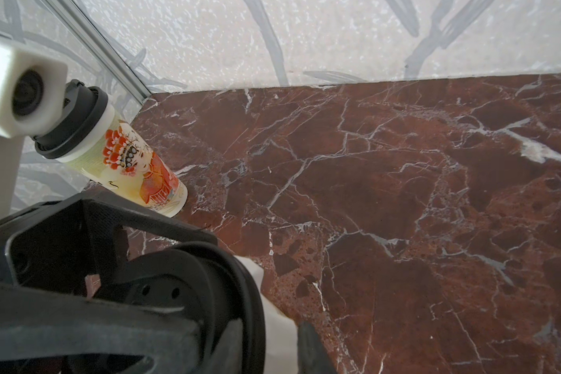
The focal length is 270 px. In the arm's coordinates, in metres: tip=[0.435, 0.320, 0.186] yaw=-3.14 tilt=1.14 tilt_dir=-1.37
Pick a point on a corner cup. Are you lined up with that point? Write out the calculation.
Corner cup: pixel (127, 159)
Where the gripper would land if it went straight down: (278, 336)
Offset right in the image ≈ -0.205 m
Offset up in the image ≈ 0.187 m
Image right, in the arm's axes = (cos(yaw), sin(yaw)) = (cos(-3.14), sin(-3.14)) = (-1.000, -0.002)
Image up, in the arm's axes = (-sin(yaw), cos(yaw)) = (0.002, -1.000)
Move = offset right × image right + offset up × image up = -0.205 × (-1.000, -0.002) + 0.187 × (0.002, -1.000) = (0.205, -0.187) m
Goal = tip + move = (0.435, 0.320) + (0.205, -0.187) = (0.640, 0.133) m
Distance to move = √(0.205² + (-0.187)²) = 0.277 m
Lined up (within 0.02 m)? 0.277 ≥ 0.02, so no
